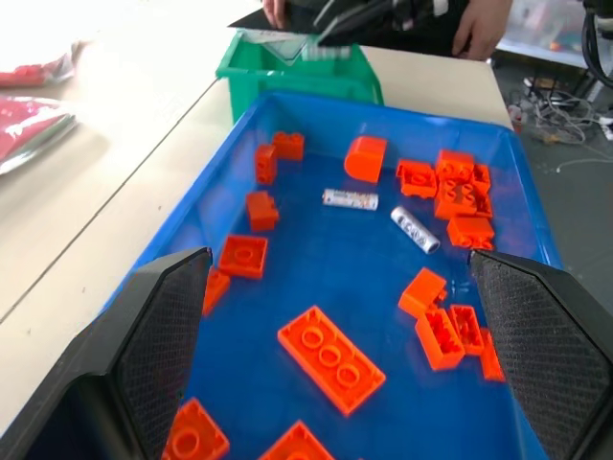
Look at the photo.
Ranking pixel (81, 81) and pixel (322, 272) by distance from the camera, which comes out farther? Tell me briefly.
As for pixel (81, 81) and pixel (322, 272), the farther away is pixel (81, 81).
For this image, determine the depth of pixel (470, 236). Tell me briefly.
From the viewpoint of this photo, pixel (470, 236) is 287 mm away.
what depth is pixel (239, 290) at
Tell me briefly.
Measured from the camera, pixel (239, 290) is 247 mm away.
